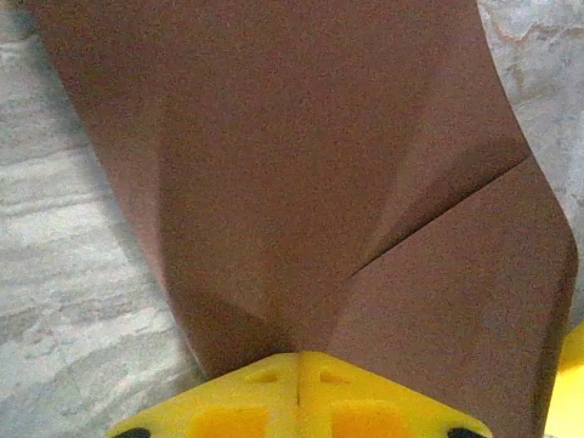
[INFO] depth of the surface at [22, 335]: 68mm
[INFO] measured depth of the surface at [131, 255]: 75mm
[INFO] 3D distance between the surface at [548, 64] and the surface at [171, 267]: 117mm
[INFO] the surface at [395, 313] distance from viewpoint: 104mm
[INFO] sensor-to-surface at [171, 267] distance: 75mm
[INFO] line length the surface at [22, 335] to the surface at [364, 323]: 63mm
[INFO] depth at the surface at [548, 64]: 130mm
